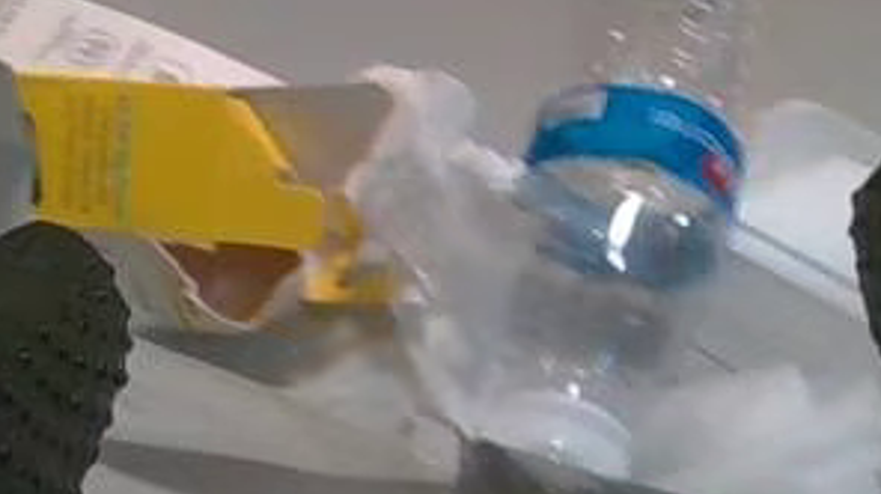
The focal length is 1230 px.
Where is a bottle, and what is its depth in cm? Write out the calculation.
Position in the image: (635, 162)
Edges: (528, 161), (728, 220)
Span in the image = √((728 − 528)² + (220 − 161)²) = 209 px
Physical span ≈ 4.8 cm
Depth = focal length × physical span / span in the image = 1230 × 4.8 / 209 = 28.2 cm
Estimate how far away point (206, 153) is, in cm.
27.1
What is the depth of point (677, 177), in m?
0.279
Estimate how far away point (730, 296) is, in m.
0.312
